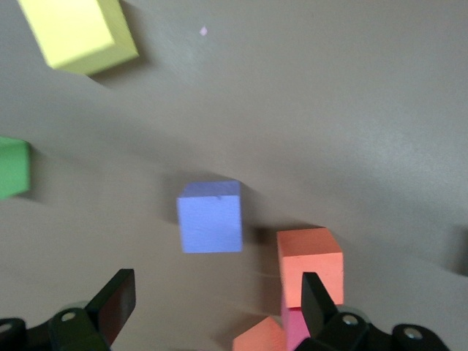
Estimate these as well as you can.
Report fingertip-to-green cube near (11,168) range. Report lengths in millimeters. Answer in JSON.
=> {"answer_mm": 289}
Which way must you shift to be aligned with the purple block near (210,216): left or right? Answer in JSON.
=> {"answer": "left"}
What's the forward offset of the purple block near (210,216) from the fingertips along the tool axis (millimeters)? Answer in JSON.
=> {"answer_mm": 115}
